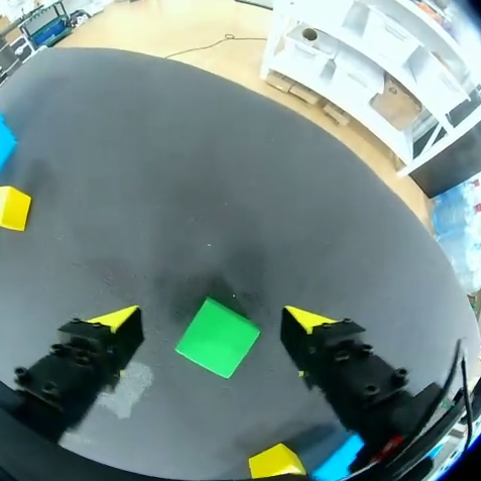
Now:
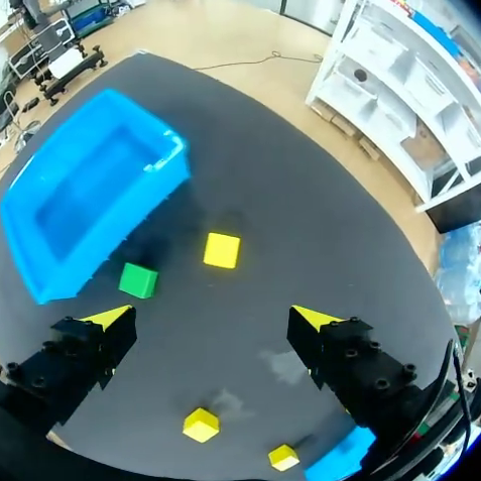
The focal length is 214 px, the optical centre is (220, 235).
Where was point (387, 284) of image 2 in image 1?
[307, 236]
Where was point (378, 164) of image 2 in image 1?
[348, 130]
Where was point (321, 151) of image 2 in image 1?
[164, 63]
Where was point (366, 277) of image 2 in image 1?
[237, 221]
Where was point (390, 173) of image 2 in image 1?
[364, 139]
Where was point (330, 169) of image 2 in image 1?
[171, 76]
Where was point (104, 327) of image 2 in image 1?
on the gripper
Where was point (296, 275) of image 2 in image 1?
[84, 226]
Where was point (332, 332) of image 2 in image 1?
on the gripper
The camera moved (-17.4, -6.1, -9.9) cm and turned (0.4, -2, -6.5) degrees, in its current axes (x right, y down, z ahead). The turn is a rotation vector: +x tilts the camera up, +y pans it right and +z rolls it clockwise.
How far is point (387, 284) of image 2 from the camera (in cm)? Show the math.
Same point in image 1: (307, 236)
Lens distortion: too large to triangulate
Depth ≈ 22.3 cm
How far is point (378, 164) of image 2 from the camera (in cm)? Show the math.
Same point in image 1: (348, 130)
Lens distortion: too large to triangulate
Depth ≈ 106.5 cm
